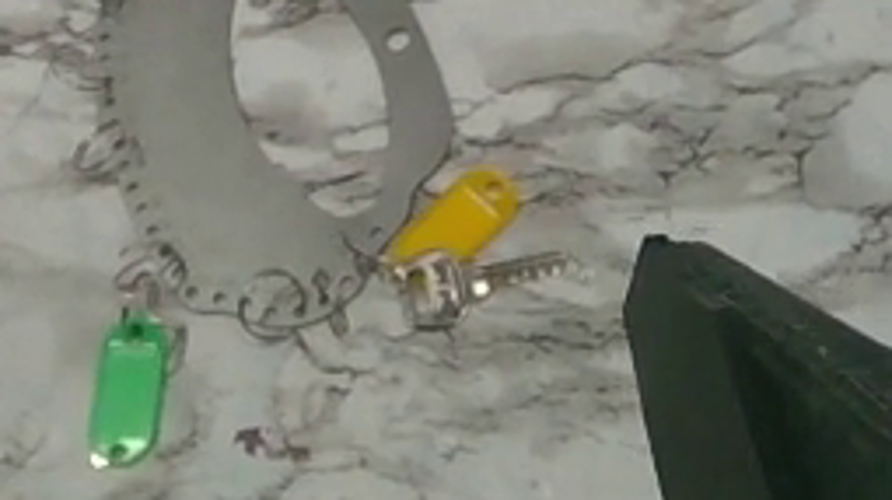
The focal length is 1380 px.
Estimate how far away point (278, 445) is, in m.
0.428
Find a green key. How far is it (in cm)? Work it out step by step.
Position in the image: (134, 354)
Opposite edges: (118, 466), (142, 311)
Size in the image = √((142 - 118)² + (466 - 311)²) = 157 px
Physical size ≈ 5.1 cm
Depth = focal length · physical size / size in the image = 1380 · 5.1 / 157 = 44.8 cm
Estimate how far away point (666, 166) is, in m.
0.441
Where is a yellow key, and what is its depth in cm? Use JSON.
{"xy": [477, 208], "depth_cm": 44.9}
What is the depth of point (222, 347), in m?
0.449
